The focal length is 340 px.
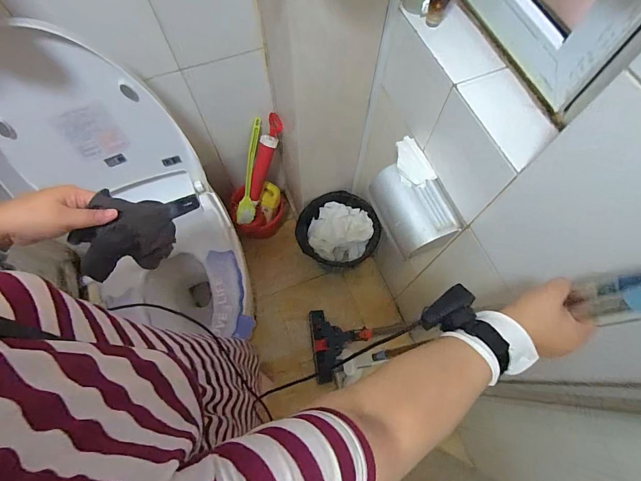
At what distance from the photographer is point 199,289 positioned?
4.004ft

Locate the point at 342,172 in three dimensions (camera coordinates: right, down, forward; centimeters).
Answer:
(7.8, -24.1, 120.5)

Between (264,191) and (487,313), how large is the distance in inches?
41.74

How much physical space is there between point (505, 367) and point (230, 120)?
1027 mm

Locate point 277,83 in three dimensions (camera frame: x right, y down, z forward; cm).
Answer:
(-12.8, -47.1, 102.2)

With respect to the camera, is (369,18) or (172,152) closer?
(369,18)

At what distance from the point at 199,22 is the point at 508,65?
718 millimetres

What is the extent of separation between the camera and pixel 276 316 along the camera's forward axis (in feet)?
4.586

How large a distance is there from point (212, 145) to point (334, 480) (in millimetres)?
1153

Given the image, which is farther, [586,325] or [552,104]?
[552,104]

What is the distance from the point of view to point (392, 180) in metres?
0.784

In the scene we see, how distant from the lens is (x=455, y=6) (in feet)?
2.261

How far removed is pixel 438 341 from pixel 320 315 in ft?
3.302

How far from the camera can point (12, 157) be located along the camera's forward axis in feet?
2.536

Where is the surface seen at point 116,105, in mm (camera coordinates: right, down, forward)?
(-467, -307, 777)

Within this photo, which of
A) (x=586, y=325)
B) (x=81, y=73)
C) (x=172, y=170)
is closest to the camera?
(x=586, y=325)

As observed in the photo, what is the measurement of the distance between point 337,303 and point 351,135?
672 millimetres

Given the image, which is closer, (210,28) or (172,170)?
(210,28)

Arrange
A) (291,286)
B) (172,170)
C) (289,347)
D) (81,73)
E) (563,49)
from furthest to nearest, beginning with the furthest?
(291,286)
(289,347)
(172,170)
(81,73)
(563,49)

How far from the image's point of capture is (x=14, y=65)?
2.085ft

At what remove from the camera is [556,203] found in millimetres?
618

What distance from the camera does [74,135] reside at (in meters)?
0.796

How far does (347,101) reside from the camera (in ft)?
3.082
